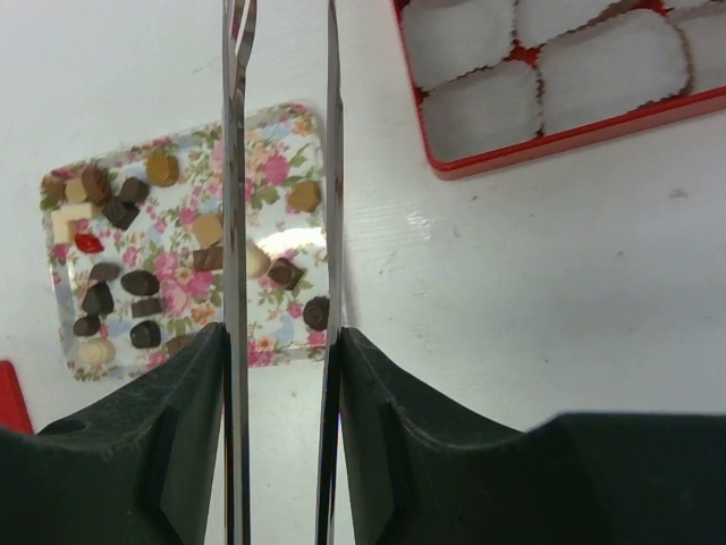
(1) To centre the red box @ <676, 108> by extending the frame, which side should I extend, right or left?
Solution: right
(2) Would a gripper entering from the left border of the photo reach the flower-patterned tray @ <154, 244> sooner than one entering from the right border?
Solution: yes
(3) Does moving the red box @ <676, 108> to the image centre require decreasing its x-coordinate?
Solution: yes
